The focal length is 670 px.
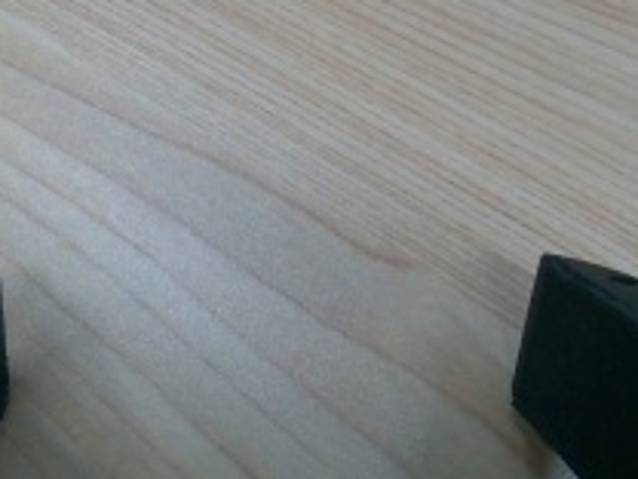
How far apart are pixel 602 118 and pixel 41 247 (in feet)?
0.353

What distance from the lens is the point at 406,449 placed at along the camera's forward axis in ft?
0.330

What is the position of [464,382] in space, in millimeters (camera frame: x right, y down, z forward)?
(22, 22, 107)

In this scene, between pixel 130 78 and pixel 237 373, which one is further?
pixel 130 78

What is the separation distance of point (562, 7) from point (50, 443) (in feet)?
0.441

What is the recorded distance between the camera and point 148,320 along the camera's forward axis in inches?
4.09

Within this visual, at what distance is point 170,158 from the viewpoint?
0.120m

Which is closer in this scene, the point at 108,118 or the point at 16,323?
the point at 16,323

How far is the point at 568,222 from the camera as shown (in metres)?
0.126

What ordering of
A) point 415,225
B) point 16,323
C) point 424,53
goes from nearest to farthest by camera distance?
point 16,323 → point 415,225 → point 424,53

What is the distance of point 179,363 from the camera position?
0.332 ft

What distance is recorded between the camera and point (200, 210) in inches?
4.55

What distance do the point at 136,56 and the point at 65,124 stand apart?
0.070 ft

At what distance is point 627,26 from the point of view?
0.153 metres

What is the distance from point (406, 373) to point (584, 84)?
7.3 centimetres

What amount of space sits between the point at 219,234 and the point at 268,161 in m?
0.018

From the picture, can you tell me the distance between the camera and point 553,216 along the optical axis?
12.6 cm

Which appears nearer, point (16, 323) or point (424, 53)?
point (16, 323)

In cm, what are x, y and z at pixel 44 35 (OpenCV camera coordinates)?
(-5.6, -4.2, 13.0)

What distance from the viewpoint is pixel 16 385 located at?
9.5cm

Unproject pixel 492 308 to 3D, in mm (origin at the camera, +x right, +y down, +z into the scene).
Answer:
(27, 11, 115)

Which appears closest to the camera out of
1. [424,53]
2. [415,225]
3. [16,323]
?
[16,323]

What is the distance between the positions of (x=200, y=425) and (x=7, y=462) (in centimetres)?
2.9
